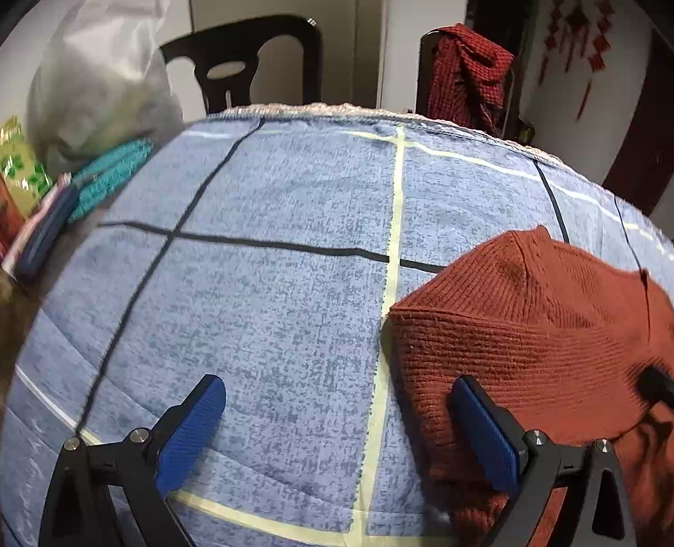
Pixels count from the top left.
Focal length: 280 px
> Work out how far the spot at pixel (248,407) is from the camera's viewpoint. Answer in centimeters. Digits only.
11.3
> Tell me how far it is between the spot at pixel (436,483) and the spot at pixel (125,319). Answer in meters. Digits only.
0.196
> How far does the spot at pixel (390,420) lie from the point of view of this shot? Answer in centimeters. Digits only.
11.2
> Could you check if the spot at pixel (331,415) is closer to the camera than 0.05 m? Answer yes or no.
No
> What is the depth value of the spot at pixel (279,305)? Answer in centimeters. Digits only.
14.9
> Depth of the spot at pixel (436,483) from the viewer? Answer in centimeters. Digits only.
9.1
